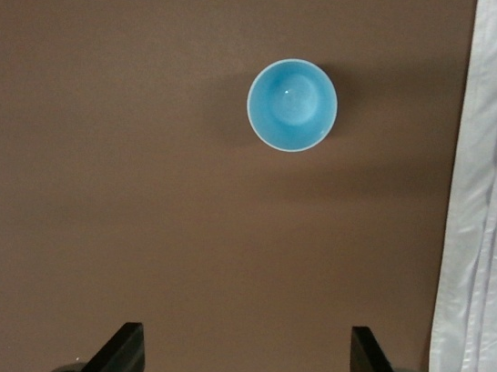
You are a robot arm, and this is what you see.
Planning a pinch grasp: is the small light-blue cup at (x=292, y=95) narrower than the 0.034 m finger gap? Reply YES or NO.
NO
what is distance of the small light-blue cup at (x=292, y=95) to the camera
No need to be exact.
36 cm
